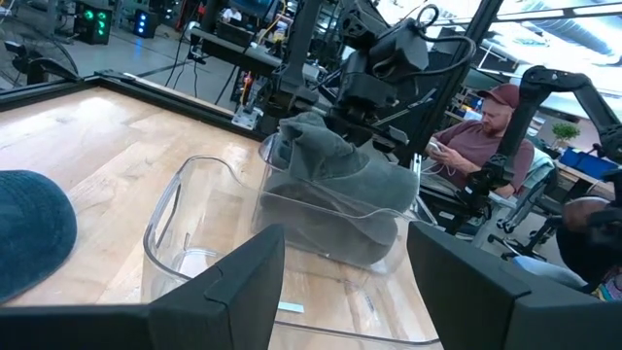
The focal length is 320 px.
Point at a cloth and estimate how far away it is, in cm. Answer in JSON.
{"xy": [328, 176], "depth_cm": 36.2}
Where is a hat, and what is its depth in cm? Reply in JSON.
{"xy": [37, 215], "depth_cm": 26.1}
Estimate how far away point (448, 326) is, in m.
0.080
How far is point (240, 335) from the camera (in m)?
0.063
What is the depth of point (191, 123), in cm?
68.4
